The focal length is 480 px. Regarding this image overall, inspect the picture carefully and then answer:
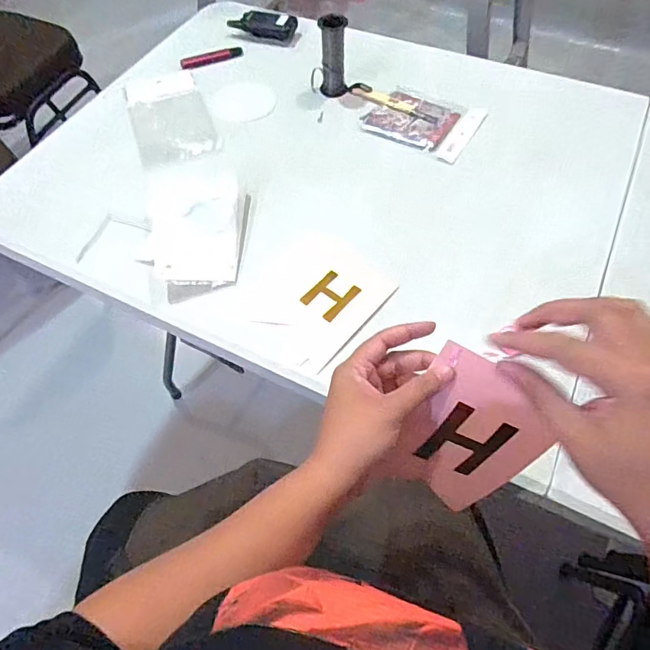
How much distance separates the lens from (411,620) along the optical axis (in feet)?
0.806

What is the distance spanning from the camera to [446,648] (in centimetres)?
23.1

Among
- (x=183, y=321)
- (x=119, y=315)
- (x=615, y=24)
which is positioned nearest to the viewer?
(x=183, y=321)

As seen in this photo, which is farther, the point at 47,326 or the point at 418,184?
the point at 47,326

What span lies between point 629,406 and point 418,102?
0.733m

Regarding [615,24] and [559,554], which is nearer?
[559,554]

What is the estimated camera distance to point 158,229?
652mm

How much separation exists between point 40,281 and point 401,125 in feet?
4.086

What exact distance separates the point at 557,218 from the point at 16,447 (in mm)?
1470

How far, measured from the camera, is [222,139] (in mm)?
797

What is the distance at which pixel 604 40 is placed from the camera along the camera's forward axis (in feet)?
6.931

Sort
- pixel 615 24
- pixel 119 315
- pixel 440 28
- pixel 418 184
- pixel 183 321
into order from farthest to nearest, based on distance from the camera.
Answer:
pixel 440 28 → pixel 615 24 → pixel 119 315 → pixel 418 184 → pixel 183 321

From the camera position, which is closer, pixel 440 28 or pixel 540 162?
pixel 540 162

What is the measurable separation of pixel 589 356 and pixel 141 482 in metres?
1.295

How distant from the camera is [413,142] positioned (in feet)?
2.568

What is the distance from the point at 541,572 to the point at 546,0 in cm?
247.0

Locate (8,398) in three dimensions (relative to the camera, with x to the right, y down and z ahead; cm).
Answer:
(-93.3, 21.5, 140.2)

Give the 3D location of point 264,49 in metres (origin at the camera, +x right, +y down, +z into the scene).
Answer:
(-0.120, -0.542, 0.931)

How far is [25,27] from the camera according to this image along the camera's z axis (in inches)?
56.20

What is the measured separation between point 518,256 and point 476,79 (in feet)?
1.360

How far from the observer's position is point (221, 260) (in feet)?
2.143

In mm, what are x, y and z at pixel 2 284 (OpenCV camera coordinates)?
(-981, -125, 1441)

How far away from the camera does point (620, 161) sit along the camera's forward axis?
0.742 m
